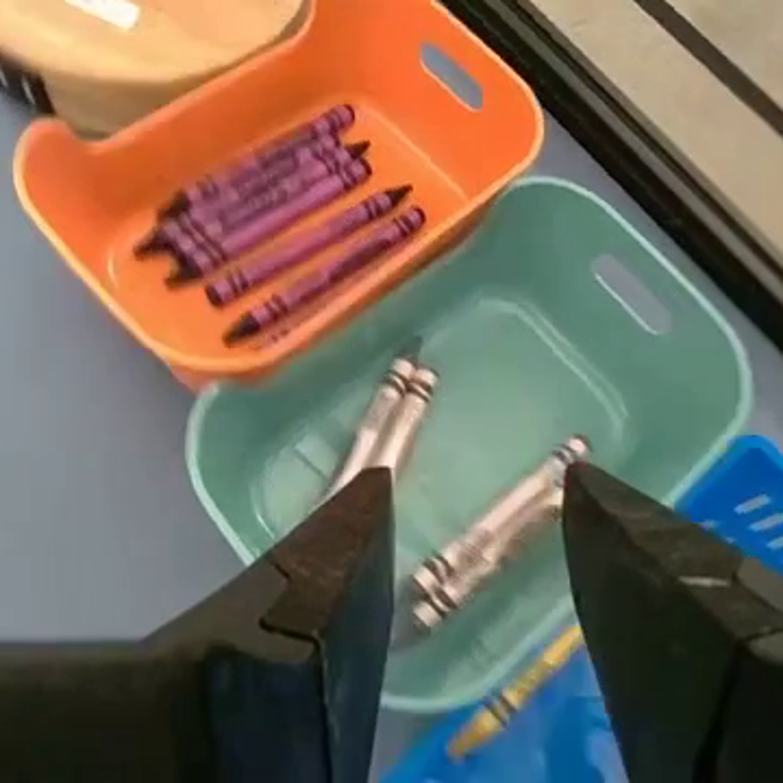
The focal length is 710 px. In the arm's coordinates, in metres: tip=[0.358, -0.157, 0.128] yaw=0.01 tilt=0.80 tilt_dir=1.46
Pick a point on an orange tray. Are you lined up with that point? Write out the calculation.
Orange tray: at (468, 118)
Where the gripper would land if lowered straight down: (390, 611)
Error right in the picture ≈ 0.023 m
Error up in the picture ≈ 0.174 m
Picture right, in the arm's axes = (cos(yaw), sin(yaw)) = (cos(0.01), sin(0.01)) = (1.000, 0.010)
Picture up, in the arm's axes = (-sin(yaw), cos(yaw)) = (-0.010, 1.000)
Move = error right × picture right + error up × picture up = 0.023 × (1.000, 0.010) + 0.174 × (-0.010, 1.000) = (0.021, 0.174) m
Target = tip + move = (0.358, -0.157) + (0.021, 0.174) = (0.379, 0.017) m
Distance to move = √(0.021² + 0.174²) = 0.175 m
Lined up (within 0.02 m)? 0.175 ≥ 0.02, so no
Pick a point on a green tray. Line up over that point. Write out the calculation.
Green tray: at (675, 359)
Where the gripper would land if lowered straight down: (390, 611)
Error right in the picture ≈ 0.091 m
Error up in the picture ≈ 0.079 m
Picture right, in the arm's axes = (cos(yaw), sin(yaw)) = (cos(0.01), sin(0.01)) = (1.000, 0.010)
Picture up, in the arm's axes = (-sin(yaw), cos(yaw)) = (-0.010, 1.000)
Move = error right × picture right + error up × picture up = 0.091 × (1.000, 0.010) + 0.079 × (-0.010, 1.000) = (0.090, 0.080) m
Target = tip + move = (0.358, -0.157) + (0.090, 0.080) = (0.448, -0.077) m
Distance to move = √(0.090² + 0.080²) = 0.120 m
Lined up to begin with (within 0.02 m)? 0.120 ≥ 0.02, so no
